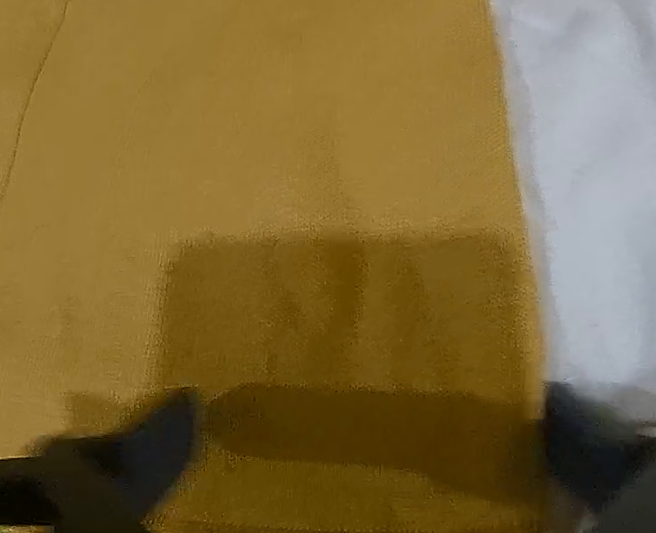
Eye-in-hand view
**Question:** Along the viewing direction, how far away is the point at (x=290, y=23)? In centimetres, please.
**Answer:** 18.4 centimetres

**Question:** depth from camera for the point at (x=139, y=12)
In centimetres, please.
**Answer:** 22.4 centimetres

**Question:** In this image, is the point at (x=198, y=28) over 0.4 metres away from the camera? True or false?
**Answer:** False

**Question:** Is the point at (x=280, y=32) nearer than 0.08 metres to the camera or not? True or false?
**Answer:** False

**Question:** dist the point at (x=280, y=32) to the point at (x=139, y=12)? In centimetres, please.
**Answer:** 7.3 centimetres

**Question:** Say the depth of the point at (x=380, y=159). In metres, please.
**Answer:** 0.158 metres

